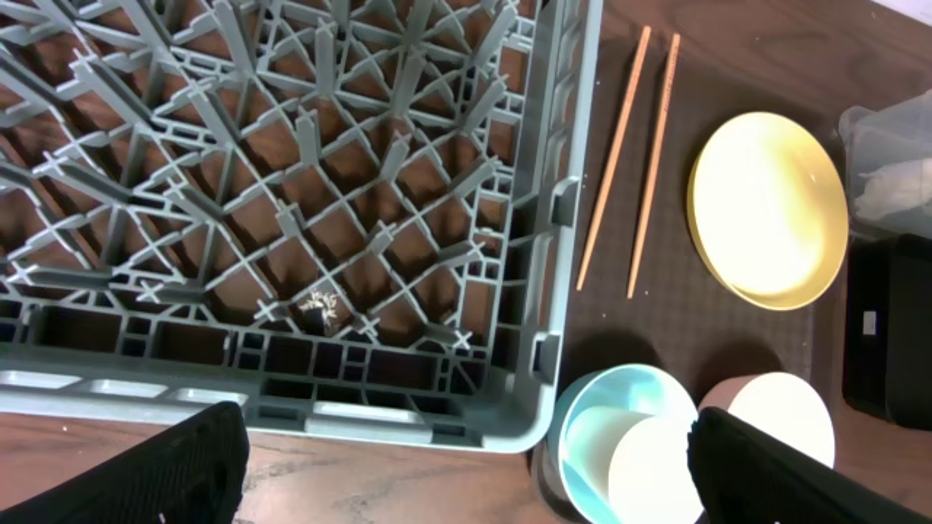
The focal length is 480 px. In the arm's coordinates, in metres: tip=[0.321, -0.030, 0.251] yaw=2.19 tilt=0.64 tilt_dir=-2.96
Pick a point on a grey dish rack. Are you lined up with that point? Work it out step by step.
Grey dish rack: at (160, 322)
Going straight down, the gripper lands at: (360, 350)
Gap right in the image ≈ -0.123 m
Gap up in the image ≈ 0.018 m
Image right, in the arm's axes = (cos(yaw), sin(yaw)) = (cos(2.19), sin(2.19)) = (-0.580, 0.814)
Image up, in the arm's axes = (-sin(yaw), cos(yaw)) = (-0.814, -0.580)
Move = gap right * image right + gap up * image up = -0.123 * (-0.580, 0.814) + 0.018 * (-0.814, -0.580) = (0.057, -0.111) m
New position = tip + move = (0.321, -0.030) + (0.057, -0.111) = (0.378, -0.141) m
Length of the move = sqrt(0.057^2 + (-0.111)^2) = 0.125 m
Lined up (within 0.02 m)? 0.125 >= 0.02, so no
